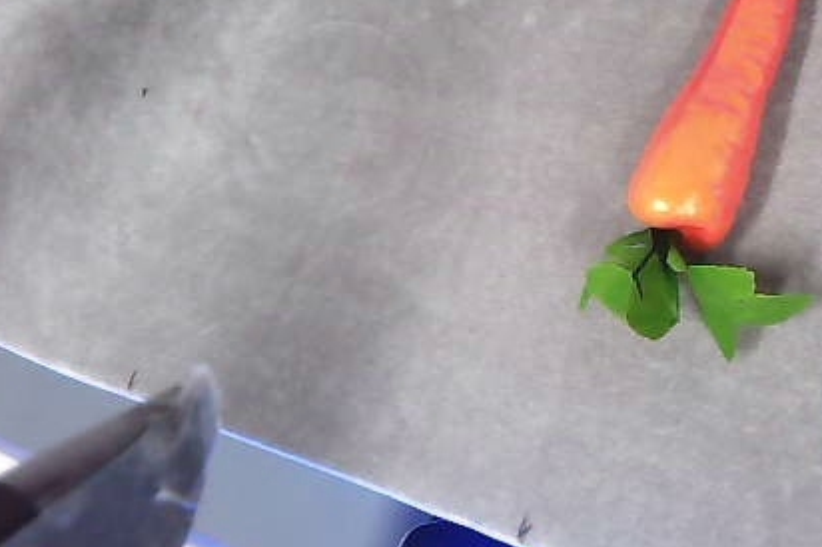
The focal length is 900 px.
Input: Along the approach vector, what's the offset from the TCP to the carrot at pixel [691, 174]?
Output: 193 millimeters
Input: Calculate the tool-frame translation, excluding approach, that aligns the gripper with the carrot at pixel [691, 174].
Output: 58 millimeters to the right; 27 millimeters down
